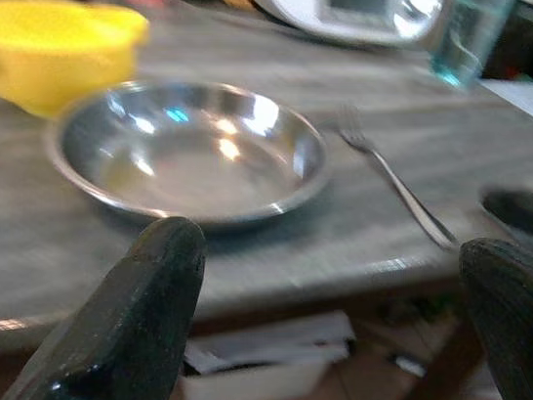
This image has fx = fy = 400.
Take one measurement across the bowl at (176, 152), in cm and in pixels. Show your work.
Physical span ≈ 15.6 cm
Endpoints: (45, 135), (327, 172)
Span in the image = √((327 - 45)² + (172 - 135)²) = 284 px
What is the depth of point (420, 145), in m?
0.358
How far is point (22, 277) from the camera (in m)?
0.175
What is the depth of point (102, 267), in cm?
18.7
